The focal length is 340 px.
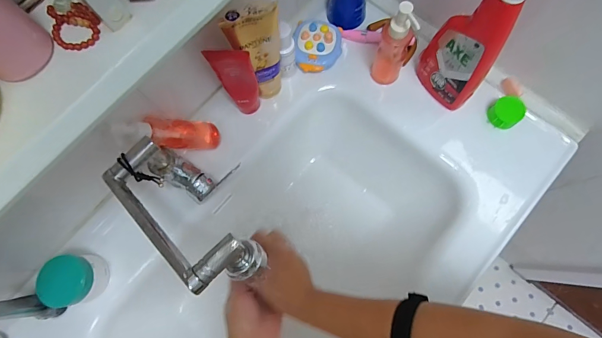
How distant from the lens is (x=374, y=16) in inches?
23.54

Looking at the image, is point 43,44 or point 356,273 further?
point 356,273

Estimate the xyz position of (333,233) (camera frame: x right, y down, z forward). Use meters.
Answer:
(0.061, 0.123, 0.640)

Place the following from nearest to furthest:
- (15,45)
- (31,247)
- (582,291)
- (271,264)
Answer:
(15,45)
(271,264)
(31,247)
(582,291)

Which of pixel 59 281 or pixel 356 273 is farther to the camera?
pixel 356 273

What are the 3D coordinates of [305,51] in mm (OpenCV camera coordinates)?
(7, -195, 564)

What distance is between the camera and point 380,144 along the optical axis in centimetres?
60.6

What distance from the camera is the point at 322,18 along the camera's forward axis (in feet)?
2.000

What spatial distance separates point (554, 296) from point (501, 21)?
3.780 feet

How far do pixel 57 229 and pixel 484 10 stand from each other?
678mm

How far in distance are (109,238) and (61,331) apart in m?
0.146

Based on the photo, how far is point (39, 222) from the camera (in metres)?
0.523

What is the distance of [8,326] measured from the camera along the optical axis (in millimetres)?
502

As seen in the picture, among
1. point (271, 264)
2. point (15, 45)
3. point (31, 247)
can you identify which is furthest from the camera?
point (31, 247)

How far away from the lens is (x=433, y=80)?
0.534m

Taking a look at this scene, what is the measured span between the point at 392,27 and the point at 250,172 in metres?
0.338

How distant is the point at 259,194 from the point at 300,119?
15.8 cm

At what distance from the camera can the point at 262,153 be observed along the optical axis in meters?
0.627

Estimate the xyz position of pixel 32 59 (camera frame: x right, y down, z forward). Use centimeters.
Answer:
(-18.3, -7.4, 23.0)

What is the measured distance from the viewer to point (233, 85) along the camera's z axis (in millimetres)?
501

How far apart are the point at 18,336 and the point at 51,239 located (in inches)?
5.54

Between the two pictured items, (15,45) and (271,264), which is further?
(271,264)

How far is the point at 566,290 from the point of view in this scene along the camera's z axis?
3.670 feet
